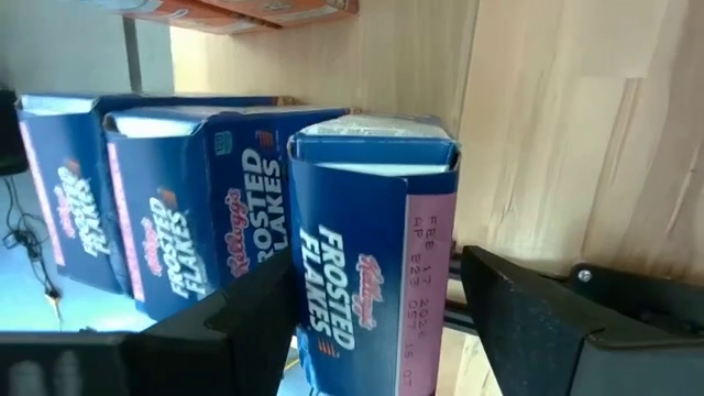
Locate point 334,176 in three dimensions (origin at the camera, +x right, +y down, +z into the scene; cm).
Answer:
(-0.4, -0.5, 7.5)

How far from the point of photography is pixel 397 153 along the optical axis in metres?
0.073

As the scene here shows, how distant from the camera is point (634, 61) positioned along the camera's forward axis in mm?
264

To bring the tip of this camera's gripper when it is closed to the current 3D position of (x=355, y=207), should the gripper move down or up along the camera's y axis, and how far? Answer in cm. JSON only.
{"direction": "up", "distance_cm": 1.8}

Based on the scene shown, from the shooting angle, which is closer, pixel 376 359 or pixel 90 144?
pixel 376 359

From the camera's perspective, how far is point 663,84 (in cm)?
26.1

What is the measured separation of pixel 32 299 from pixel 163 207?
10.938 ft

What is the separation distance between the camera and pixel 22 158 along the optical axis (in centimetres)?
207.7

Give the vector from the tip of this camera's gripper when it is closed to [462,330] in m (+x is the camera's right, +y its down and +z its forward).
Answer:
(0.096, 0.108, 0.238)

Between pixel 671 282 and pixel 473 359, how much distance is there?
178 millimetres

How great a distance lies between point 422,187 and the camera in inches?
2.76

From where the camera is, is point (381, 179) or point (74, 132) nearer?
point (381, 179)

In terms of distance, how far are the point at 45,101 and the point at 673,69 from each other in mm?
366

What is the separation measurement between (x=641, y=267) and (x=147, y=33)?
185.2 centimetres

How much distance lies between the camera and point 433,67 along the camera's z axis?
181mm

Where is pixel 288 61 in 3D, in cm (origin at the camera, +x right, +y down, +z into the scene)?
(-3.8, -8.2, 20.8)

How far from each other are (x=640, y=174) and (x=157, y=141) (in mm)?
336

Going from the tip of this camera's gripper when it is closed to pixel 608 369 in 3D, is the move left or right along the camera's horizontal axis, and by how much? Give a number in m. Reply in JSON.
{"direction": "right", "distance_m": 0.028}

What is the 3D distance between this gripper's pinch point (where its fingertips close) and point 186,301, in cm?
6.5

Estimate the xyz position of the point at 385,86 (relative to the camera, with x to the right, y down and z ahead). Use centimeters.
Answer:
(1.7, -6.2, 19.2)

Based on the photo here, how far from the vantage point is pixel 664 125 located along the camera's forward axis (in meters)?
0.267

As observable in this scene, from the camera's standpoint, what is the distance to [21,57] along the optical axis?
6.210 ft

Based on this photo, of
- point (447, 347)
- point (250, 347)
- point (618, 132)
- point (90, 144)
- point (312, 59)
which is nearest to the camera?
point (250, 347)

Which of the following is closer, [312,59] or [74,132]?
[74,132]

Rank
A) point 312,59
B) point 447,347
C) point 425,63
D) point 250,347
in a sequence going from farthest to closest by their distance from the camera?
point 447,347 > point 312,59 > point 425,63 > point 250,347

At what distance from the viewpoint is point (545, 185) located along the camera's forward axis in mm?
309

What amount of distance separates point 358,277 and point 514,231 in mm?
289
